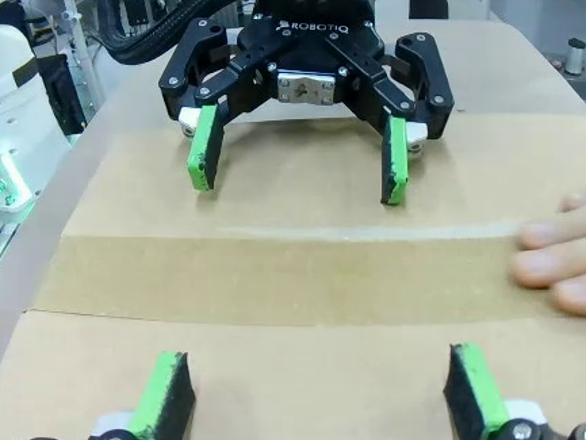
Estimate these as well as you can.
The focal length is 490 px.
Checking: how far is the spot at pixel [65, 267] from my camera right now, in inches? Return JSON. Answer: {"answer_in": 8.4}
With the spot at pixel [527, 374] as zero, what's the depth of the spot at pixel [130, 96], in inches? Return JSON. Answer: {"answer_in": 17.6}
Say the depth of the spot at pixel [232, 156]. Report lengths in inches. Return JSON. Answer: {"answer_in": 10.8}
